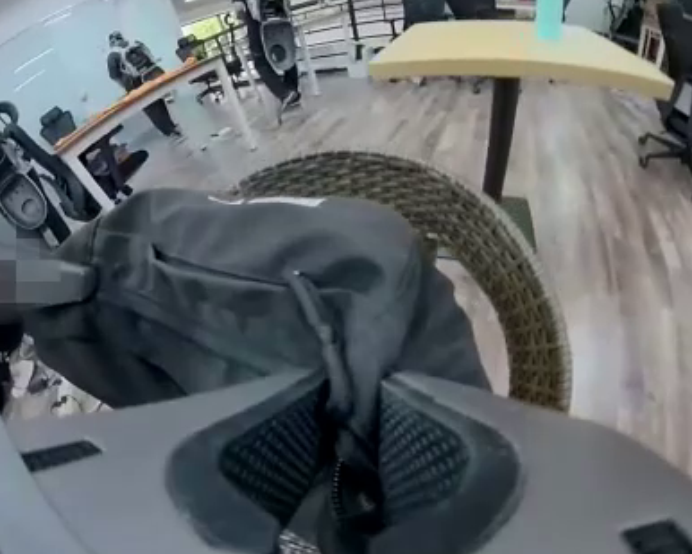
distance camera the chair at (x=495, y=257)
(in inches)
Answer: 10.0 in
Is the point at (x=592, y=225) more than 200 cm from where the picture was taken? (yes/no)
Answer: no
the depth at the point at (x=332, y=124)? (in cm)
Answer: 196.9 cm
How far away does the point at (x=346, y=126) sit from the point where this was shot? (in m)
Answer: 1.891 m
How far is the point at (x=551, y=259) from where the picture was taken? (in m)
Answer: 0.905 m
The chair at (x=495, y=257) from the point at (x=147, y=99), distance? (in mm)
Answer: 1755 mm
